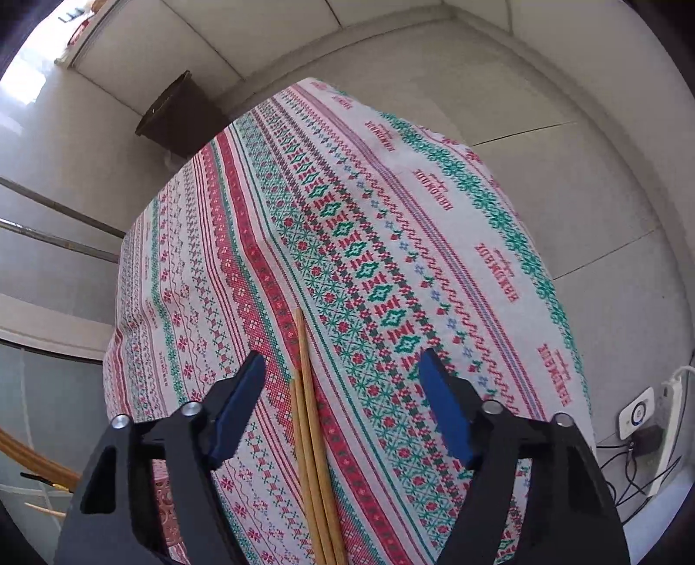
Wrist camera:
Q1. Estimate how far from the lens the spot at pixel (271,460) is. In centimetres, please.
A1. 16.1 cm

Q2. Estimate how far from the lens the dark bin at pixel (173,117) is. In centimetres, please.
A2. 54.2 cm

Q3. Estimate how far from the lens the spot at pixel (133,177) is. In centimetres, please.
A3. 61.6 cm

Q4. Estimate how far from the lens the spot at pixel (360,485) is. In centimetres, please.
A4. 13.5 cm

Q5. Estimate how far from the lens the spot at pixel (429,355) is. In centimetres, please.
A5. 10.9 cm

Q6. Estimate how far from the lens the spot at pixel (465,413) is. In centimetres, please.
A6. 7.2 cm

